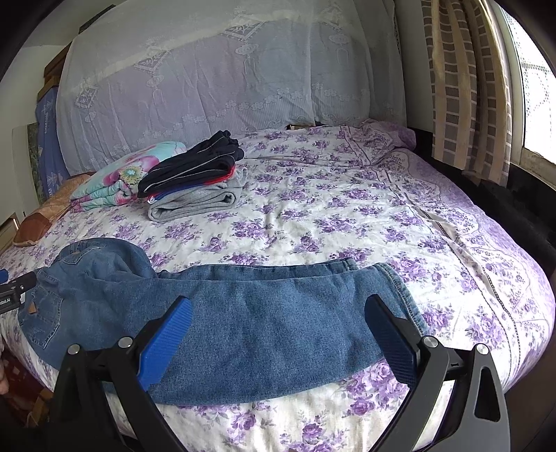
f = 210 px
Operator: Please compare the jeans at (264, 320) and the purple-flowered cover at (330, 216) and say which is nearer to the camera.
Robot: jeans
Operator: Need depth of the spot at pixel (180, 74) from the camera. (Unit: metres) Roughly is fine. Just the number.
Robot: 0.68
Operator: The spot at pixel (382, 120) is how far from the camera, in metres? Roughly is fine. Just the number.
Robot: 0.77
Operator: Estimate the distance that separates the spot at pixel (167, 187) and the jeans at (264, 320). (Unit: metres) Roughly is fine. Just the number.
Robot: 0.40
Operator: What is the Euclidean distance between the spot at pixel (382, 120) and the purple-flowered cover at (330, 216), in metres? Roughly is fine. Just the number.
Robot: 0.68
Operator: Measure the spot at pixel (180, 74) to the spot at pixel (223, 390), straight line. (Unit: metres) Roughly is fine. Just the number.
Robot: 1.08
Operator: I want to know how far the spot at pixel (111, 166) is from the camera. (Unit: metres) Roughly is fine. Just the number.
Robot: 0.69
